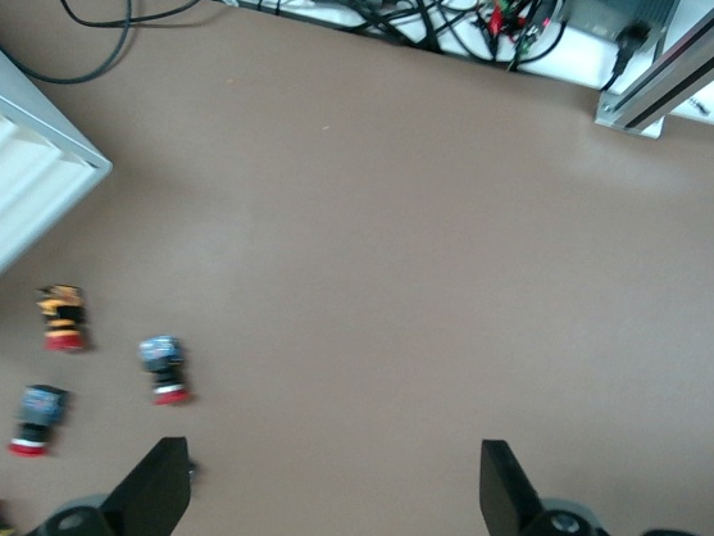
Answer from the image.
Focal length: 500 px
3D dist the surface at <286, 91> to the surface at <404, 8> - 18.2 cm
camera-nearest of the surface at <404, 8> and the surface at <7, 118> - The surface at <7, 118>
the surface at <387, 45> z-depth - 63.3 cm
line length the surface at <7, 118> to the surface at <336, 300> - 37.5 cm
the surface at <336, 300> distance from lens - 60.2 cm
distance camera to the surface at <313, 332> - 59.9 cm
